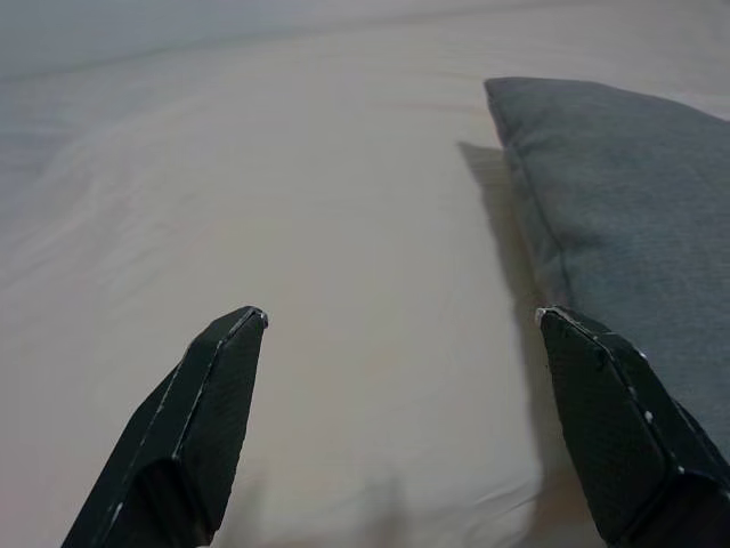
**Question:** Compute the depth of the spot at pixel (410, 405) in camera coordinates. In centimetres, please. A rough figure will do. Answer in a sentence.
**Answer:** The range from the camera to the spot at pixel (410, 405) is 32 centimetres.

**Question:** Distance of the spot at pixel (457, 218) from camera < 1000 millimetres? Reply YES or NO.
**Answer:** YES

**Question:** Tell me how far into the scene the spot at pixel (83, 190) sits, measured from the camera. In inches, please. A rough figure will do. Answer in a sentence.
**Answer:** From the viewpoint of this photo, the spot at pixel (83, 190) is 21 inches away.

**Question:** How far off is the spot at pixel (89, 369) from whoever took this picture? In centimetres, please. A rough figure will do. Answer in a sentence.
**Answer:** The depth of the spot at pixel (89, 369) is 36 centimetres.

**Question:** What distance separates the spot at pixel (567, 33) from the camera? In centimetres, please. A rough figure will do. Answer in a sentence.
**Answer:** Relative to the camera, the spot at pixel (567, 33) sits at a depth of 84 centimetres.

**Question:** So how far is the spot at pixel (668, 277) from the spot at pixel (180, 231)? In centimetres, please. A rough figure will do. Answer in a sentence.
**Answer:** The vector from the spot at pixel (668, 277) to the spot at pixel (180, 231) has a length of 41 centimetres.

